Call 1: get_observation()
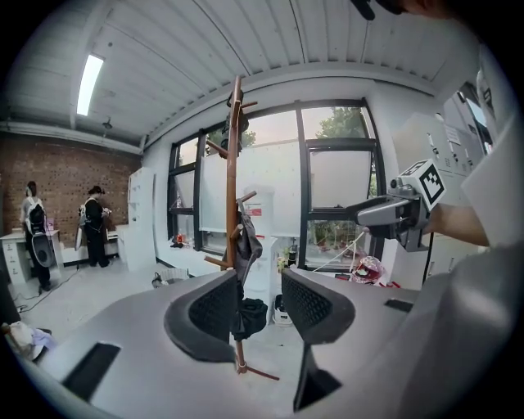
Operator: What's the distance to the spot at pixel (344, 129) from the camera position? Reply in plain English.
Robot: Somewhere near 1.26 m.
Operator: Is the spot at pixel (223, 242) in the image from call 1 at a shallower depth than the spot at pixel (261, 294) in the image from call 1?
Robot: No.
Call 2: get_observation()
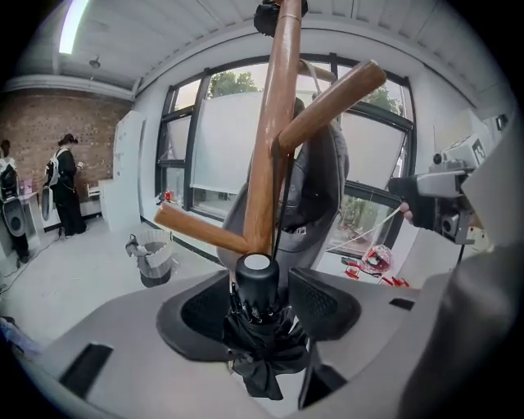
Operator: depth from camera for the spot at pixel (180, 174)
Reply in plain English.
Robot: Close to 1.83 m.
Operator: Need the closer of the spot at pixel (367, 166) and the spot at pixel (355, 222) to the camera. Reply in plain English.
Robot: The spot at pixel (367, 166) is closest.
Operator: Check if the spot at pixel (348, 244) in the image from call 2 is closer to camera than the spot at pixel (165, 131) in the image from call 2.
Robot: Yes.
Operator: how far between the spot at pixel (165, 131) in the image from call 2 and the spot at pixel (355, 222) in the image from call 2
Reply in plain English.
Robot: ~3.29 m
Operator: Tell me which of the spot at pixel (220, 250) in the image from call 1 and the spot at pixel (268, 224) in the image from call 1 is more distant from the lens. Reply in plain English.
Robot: Farther: the spot at pixel (220, 250) in the image from call 1
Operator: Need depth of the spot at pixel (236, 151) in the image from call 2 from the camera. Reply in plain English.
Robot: I'd say 1.37 m.
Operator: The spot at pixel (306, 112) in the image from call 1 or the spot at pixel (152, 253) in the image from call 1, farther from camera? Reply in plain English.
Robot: The spot at pixel (152, 253) in the image from call 1 is farther.
